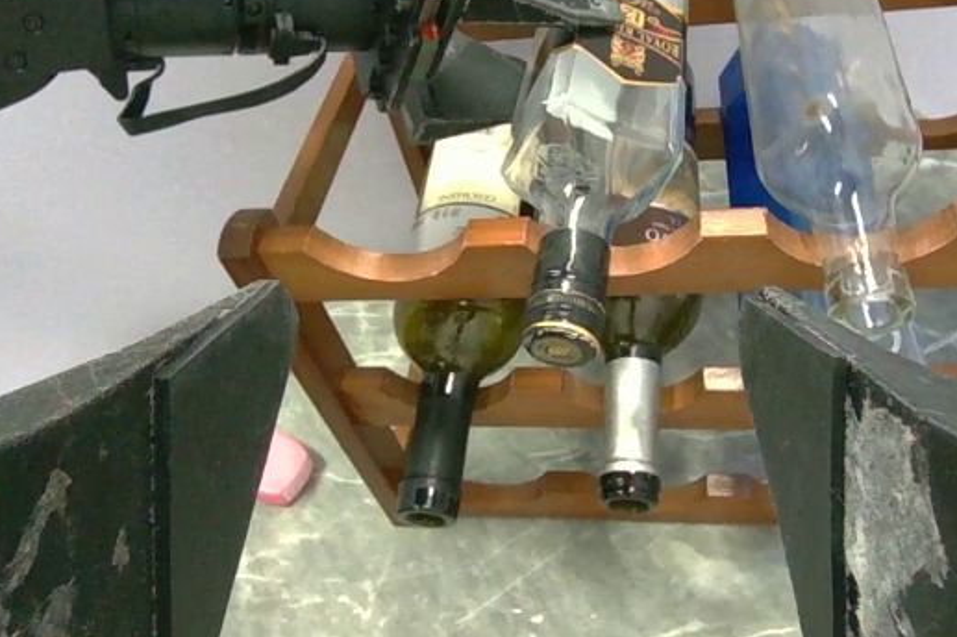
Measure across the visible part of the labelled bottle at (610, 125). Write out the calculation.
Physical span ~ 7.3 cm
Edges: (520, 100), (684, 146)
Span in pixels = sqrt((684 - 520)**2 + (146 - 100)**2) = 170 px
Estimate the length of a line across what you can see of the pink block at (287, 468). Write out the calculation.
Physical span ~ 4.3 cm
Edges: (278, 504), (296, 440)
Span in pixels = sqrt((296 - 278)**2 + (504 - 440)**2) = 66 px
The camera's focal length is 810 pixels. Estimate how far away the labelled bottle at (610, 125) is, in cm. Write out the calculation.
Depth = focal length * physical span / span in pixels = 810 * 7.3 / 170 = 34.8 cm
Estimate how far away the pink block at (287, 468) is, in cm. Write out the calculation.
Depth = focal length * physical span / span in pixels = 810 * 4.3 / 66 = 52.8 cm
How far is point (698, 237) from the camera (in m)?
0.314
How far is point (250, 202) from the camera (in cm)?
62.4
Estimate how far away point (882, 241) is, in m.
0.299
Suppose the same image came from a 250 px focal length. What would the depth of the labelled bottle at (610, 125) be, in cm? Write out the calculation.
Depth = focal length * physical span / span in pixels = 250 * 7.3 / 170 = 10.7 cm
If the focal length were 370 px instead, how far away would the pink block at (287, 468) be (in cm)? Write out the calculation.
Depth = focal length * physical span / span in pixels = 370 * 4.3 / 66 = 24.1 cm
